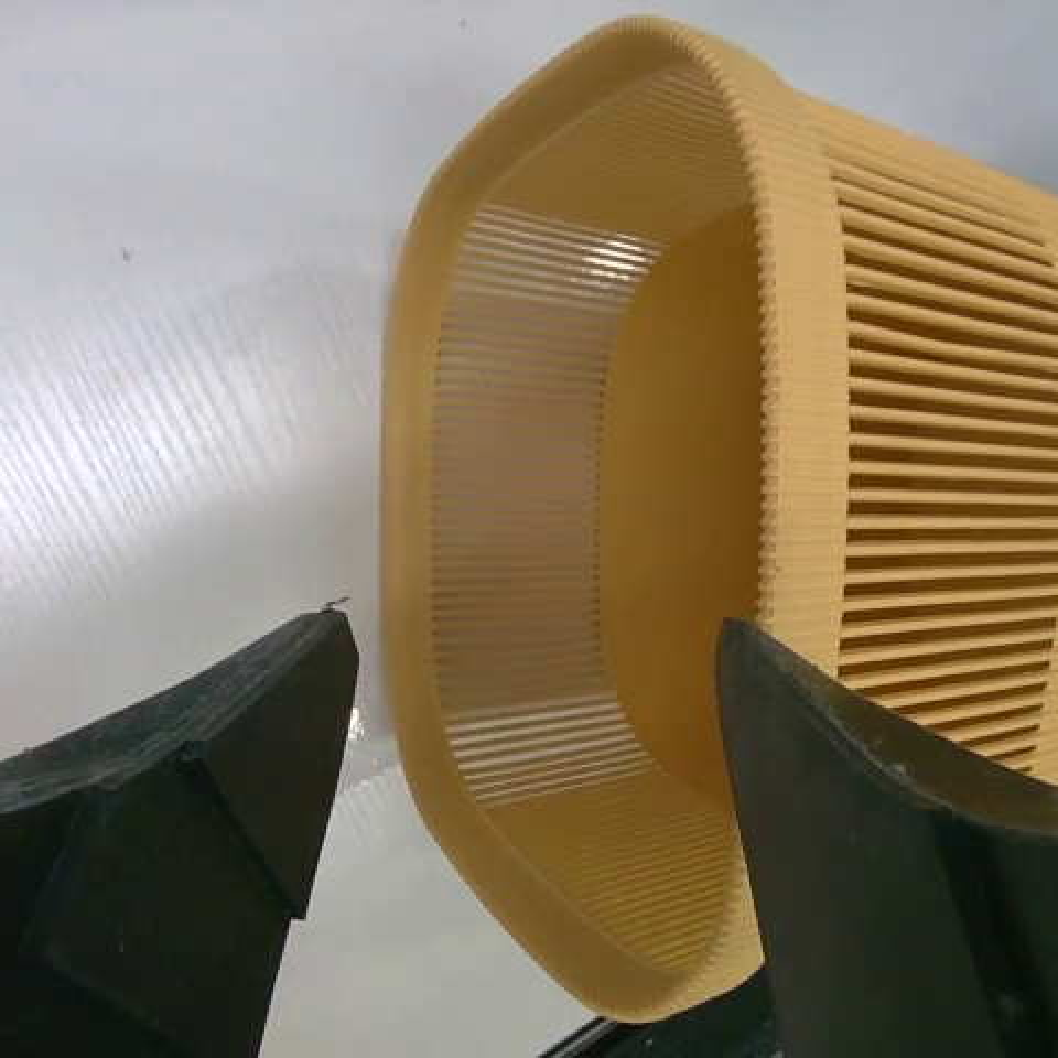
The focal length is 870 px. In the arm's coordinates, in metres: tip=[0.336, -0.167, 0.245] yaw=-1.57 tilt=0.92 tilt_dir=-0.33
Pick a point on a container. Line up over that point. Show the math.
Container: at (944, 397)
Spot straight below the gripper: (336, 554)
Error right in the picture ≈ 0.092 m
Error up in the picture ≈ 0.045 m
Picture right, in the arm's axes = (cos(yaw), sin(yaw)) = (cos(-1.57), sin(-1.57)) = (0.001, -1.000)
Picture up, in the arm's axes = (-sin(yaw), cos(yaw)) = (1.000, 0.001)
Move = error right * picture right + error up * picture up = 0.092 * (0.001, -1.000) + 0.045 * (1.000, 0.001) = (0.045, -0.092) m
Goal = tip + move = (0.336, -0.167) + (0.045, -0.092) = (0.381, -0.259) m
Distance to move = sqrt(0.045^2 + (-0.092)^2) = 0.102 m
Already lined up (within 0.02 m)? 0.102 >= 0.02, so no
